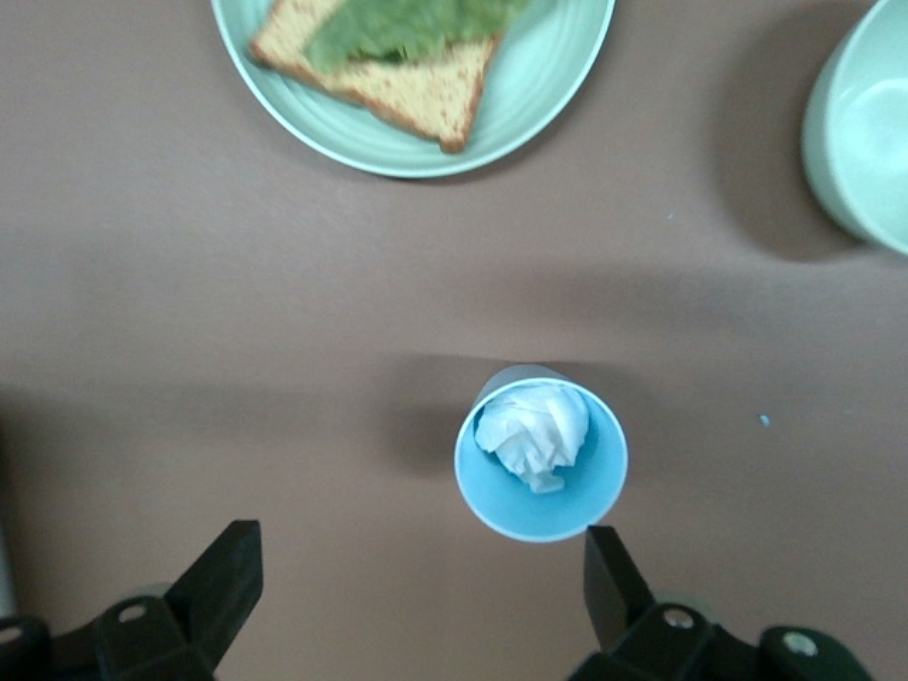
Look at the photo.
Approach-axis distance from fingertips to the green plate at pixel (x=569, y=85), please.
12.3 centimetres or so.

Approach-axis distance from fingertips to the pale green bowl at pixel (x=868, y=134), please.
13.7 centimetres or so.

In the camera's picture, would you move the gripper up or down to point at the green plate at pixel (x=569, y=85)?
Up, in its own frame.

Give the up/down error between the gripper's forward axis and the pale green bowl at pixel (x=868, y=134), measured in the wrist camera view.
Move 16.3 centimetres up.

